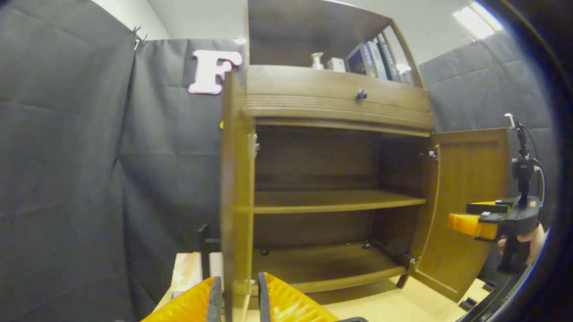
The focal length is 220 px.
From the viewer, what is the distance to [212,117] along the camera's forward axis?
188 millimetres

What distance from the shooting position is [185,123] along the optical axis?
0.18m

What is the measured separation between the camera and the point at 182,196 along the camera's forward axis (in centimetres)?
18.1

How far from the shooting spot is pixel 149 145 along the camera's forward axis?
0.17 metres

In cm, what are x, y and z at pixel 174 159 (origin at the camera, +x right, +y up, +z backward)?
(-10.4, 0.3, -17.9)

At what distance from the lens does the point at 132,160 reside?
0.17 meters

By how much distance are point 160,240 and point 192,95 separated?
0.17 metres

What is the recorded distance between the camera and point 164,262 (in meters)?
0.18

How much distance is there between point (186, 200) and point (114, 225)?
0.291ft

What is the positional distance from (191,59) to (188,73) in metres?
0.02

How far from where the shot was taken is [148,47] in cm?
16.3

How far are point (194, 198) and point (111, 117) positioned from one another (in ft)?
0.41

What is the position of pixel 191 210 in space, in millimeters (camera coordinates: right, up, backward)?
(-89, -54, -184)

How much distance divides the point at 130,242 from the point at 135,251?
1.3 cm

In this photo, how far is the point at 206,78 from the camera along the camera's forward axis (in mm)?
184

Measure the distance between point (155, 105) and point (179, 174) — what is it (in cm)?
8.1

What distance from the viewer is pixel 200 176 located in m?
0.19

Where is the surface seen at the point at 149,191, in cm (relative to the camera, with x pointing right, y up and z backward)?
(-12.9, -3.2, -17.1)
